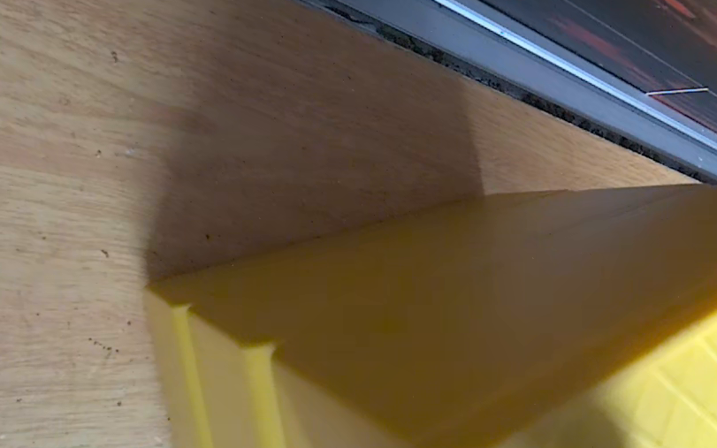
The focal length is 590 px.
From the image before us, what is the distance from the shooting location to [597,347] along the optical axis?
9.6 centimetres

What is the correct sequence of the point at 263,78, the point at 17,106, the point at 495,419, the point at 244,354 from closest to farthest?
the point at 495,419
the point at 244,354
the point at 17,106
the point at 263,78

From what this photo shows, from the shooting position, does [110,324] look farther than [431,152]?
No

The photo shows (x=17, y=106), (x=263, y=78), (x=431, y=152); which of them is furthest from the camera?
(x=431, y=152)

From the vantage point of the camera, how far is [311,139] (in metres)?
0.309

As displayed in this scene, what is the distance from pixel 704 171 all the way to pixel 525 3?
256mm

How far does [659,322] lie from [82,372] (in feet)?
0.770

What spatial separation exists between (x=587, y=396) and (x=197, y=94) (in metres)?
0.239

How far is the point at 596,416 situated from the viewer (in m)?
0.084

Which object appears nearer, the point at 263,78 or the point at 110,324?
the point at 110,324

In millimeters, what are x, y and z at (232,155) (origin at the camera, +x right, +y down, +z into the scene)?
(-54, -30, 293)

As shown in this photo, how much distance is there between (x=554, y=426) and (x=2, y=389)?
237mm

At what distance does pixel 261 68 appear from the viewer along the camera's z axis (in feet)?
0.973

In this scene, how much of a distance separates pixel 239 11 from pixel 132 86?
0.057m

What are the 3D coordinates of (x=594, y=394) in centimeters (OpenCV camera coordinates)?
(3.5, 2.4, 8.4)

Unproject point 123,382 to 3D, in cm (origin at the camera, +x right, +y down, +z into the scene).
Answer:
(-9.1, 6.0, 27.4)

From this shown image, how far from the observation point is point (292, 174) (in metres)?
0.305

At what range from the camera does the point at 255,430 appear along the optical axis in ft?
0.486

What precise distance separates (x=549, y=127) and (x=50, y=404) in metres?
0.299

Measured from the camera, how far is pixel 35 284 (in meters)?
0.261

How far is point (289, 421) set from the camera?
0.129 metres

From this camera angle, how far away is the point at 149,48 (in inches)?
10.88
